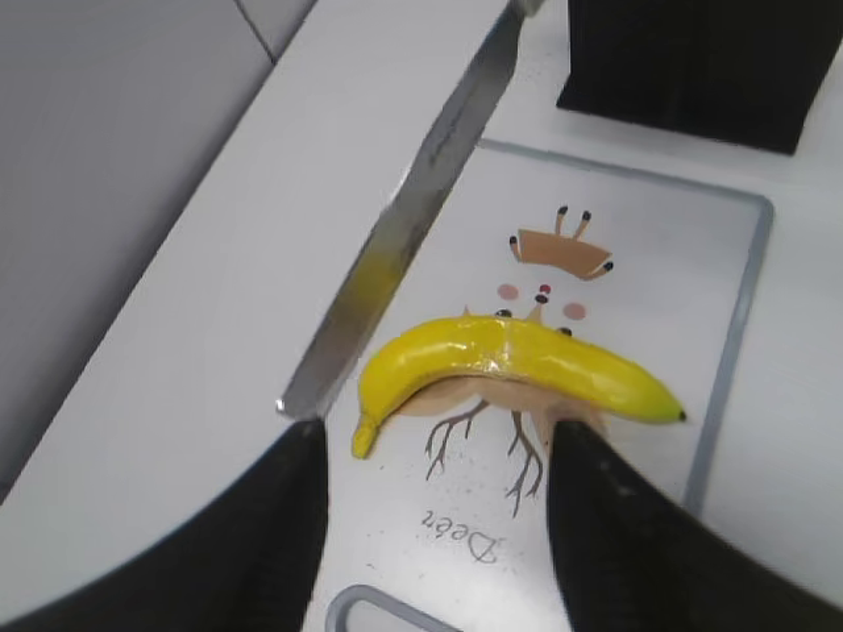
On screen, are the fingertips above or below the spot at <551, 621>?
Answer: above
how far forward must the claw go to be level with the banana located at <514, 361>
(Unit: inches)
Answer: 8.8
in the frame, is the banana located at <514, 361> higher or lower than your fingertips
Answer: higher
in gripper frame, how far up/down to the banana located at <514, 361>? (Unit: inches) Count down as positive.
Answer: 3.4
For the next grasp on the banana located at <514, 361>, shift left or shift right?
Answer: right
